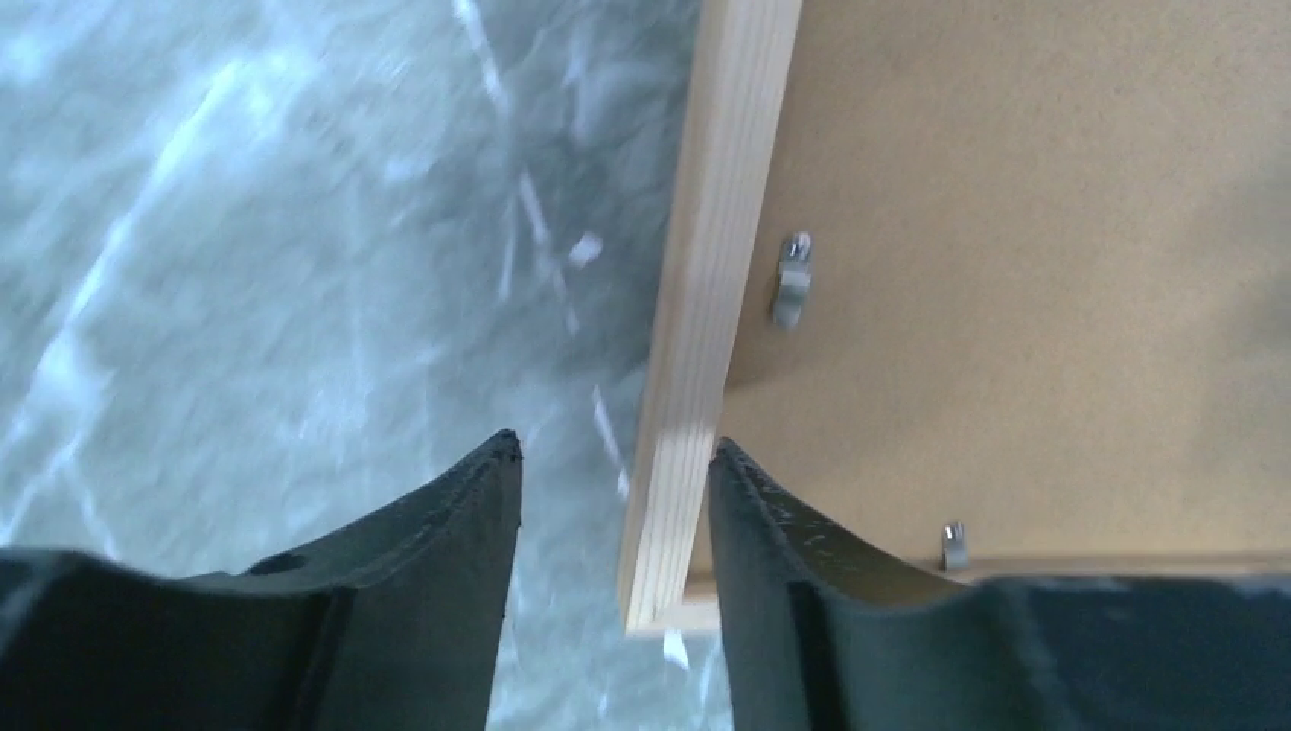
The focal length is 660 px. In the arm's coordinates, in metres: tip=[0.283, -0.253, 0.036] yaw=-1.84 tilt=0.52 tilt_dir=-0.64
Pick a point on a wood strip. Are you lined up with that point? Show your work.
Wood strip: pixel (746, 29)
Where the gripper would land: (600, 396)
Gap right in the picture ≈ 0.025 m
Gap up in the picture ≈ 0.085 m
Picture right, in the arm's axes = (cos(yaw), sin(yaw)) = (cos(-1.84), sin(-1.84)) = (-0.266, -0.964)
Picture up, in the arm's axes = (-sin(yaw), cos(yaw)) = (0.964, -0.266)
Move = gap right · picture right + gap up · picture up = 0.025 · (-0.266, -0.964) + 0.085 · (0.964, -0.266) = (0.075, -0.047) m
Goal = tip + move = (0.283, -0.253) + (0.075, -0.047) = (0.358, -0.300) m
Distance to move = √(0.075² + (-0.047)²) = 0.089 m
Lined up (within 0.02 m)? 0.089 ≥ 0.02, so no
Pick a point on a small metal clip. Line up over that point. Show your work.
Small metal clip: pixel (795, 250)
Where the gripper would land: (600, 396)
Gap right in the picture ≈ 0.045 m
Gap up in the picture ≈ 0.040 m
Picture right, in the arm's axes = (cos(yaw), sin(yaw)) = (cos(-1.84), sin(-1.84)) = (-0.266, -0.964)
Picture up, in the arm's axes = (-sin(yaw), cos(yaw)) = (0.964, -0.266)
Move = gap right · picture right + gap up · picture up = 0.045 · (-0.266, -0.964) + 0.040 · (0.964, -0.266) = (0.027, -0.054) m
Goal = tip + move = (0.283, -0.253) + (0.027, -0.054) = (0.310, -0.307) m
Distance to move = √(0.027² + (-0.054)²) = 0.060 m
Lined up to begin with (within 0.02 m)? 0.060 ≥ 0.02, so no
